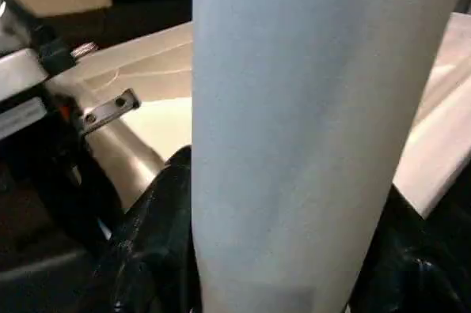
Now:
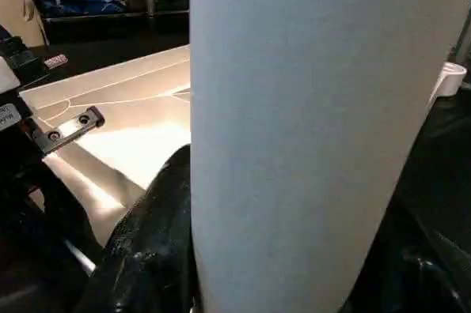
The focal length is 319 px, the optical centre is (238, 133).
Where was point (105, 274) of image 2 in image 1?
on the gripper
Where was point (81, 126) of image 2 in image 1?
[118, 108]
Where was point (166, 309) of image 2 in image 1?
on the gripper
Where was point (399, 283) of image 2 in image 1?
on the gripper
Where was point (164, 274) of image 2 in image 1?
on the gripper
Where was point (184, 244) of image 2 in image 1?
on the gripper
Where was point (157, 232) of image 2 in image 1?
on the gripper
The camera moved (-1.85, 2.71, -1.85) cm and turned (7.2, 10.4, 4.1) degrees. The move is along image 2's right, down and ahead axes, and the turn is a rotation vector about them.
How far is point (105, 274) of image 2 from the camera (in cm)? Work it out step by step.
Match in image 1: it moves with the camera, so can't triangulate
Estimated depth ≈ 5.5 cm
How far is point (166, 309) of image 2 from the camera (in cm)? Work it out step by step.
Match in image 1: it moves with the camera, so can't triangulate
Estimated depth ≈ 6.1 cm
